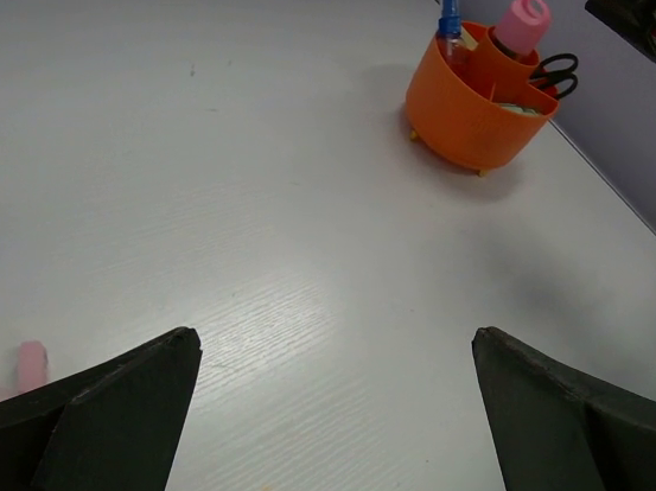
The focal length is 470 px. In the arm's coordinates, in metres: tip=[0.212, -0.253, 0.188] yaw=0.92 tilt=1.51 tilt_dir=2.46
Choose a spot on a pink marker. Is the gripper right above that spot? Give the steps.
Pink marker: at (524, 23)
Going straight down, the gripper lands at: (246, 466)
Gap right in the image: about 0.180 m
Gap up in the image: about 0.362 m
Image right, in the arm's axes = (cos(yaw), sin(yaw)) = (cos(0.92), sin(0.92)) = (0.606, 0.796)
Image up, in the arm's axes = (-sin(yaw), cos(yaw)) = (-0.796, 0.606)
Move = gap right * image right + gap up * image up = 0.180 * (0.606, 0.796) + 0.362 * (-0.796, 0.606) = (-0.179, 0.363) m
Target = tip + move = (0.212, -0.253) + (-0.179, 0.363) = (0.033, 0.110) m
Length of the move = sqrt((-0.179)^2 + 0.363^2) = 0.405 m
Lined up (within 0.02 m)? 0.405 >= 0.02, so no
